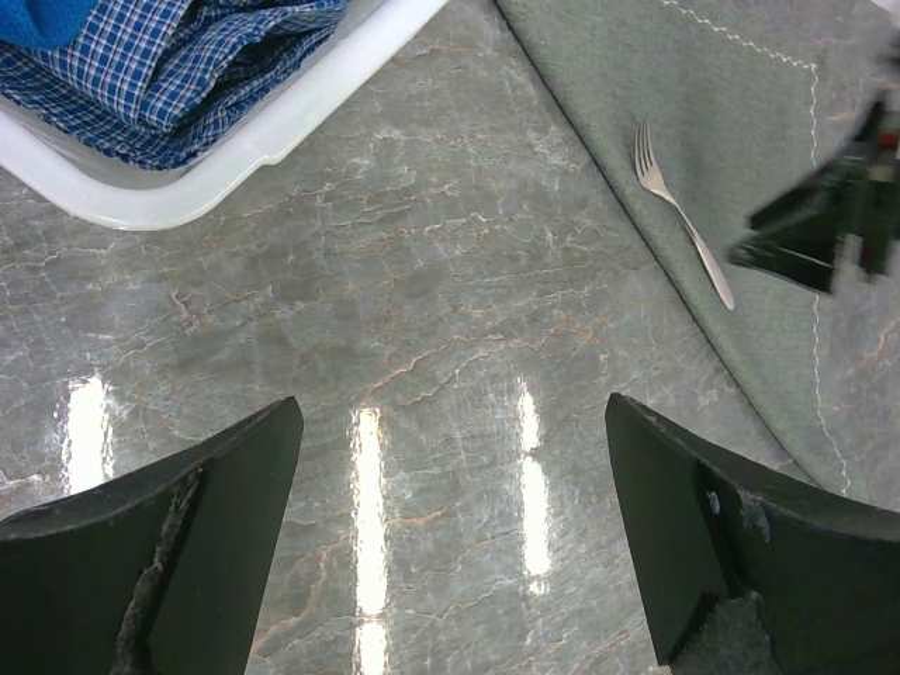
* **the fork at (644, 162) offset from the jaw tips along pointing direction:** 31.7 centimetres
* **gripper lateral delta to the checked blue cloth at (158, 76):** left by 11.9 centimetres
* **the white plastic basket at (110, 193) left-right relation to gripper:** left
